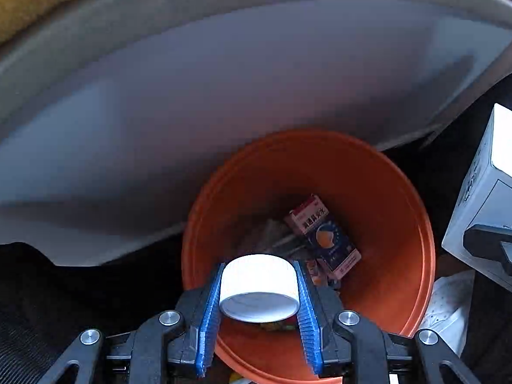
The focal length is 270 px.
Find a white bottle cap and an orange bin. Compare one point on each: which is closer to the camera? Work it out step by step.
White bottle cap: pixel (259, 290), depth ≈ 9.4 cm
Orange bin: pixel (368, 195), depth ≈ 29.4 cm
Depths: 9.4 < 29.4
Closer to the camera: white bottle cap
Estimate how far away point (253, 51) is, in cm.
12.6
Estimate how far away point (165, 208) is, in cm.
29.8
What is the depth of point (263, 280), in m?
0.10
